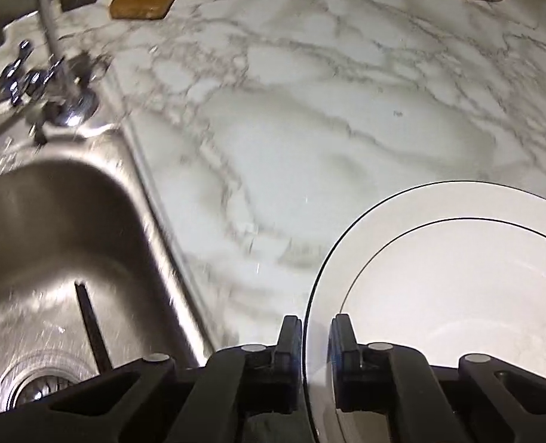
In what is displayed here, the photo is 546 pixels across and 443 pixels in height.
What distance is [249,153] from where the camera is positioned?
0.868 feet

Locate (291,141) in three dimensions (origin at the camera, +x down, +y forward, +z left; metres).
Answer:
(-0.049, 0.272, -0.011)

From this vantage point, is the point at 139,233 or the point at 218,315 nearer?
the point at 218,315

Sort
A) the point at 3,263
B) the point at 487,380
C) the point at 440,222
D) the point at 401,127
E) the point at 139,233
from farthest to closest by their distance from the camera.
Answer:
the point at 3,263 → the point at 401,127 → the point at 139,233 → the point at 440,222 → the point at 487,380

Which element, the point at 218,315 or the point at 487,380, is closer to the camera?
the point at 487,380

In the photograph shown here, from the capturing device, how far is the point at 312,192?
0.25 meters

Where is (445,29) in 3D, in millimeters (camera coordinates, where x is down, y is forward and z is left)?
(-177, 365, -155)

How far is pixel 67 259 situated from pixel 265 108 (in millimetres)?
213

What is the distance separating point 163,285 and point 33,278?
0.19 metres

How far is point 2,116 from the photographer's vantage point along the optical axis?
282 mm

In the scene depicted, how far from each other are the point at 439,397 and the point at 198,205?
18.7 centimetres

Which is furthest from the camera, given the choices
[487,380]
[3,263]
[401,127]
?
[3,263]

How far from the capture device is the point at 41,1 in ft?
0.70

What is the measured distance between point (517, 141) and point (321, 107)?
0.493ft

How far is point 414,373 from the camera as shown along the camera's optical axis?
0.287ft

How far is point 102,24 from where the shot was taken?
32.0 cm

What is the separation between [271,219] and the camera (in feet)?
0.80

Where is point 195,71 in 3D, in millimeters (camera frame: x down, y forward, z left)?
(-103, 298, 55)

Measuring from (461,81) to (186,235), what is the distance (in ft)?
0.81

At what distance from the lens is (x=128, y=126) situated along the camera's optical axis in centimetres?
27.1

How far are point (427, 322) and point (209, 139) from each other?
0.535 ft

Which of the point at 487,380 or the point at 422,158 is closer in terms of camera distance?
the point at 487,380

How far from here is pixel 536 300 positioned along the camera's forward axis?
0.624 feet
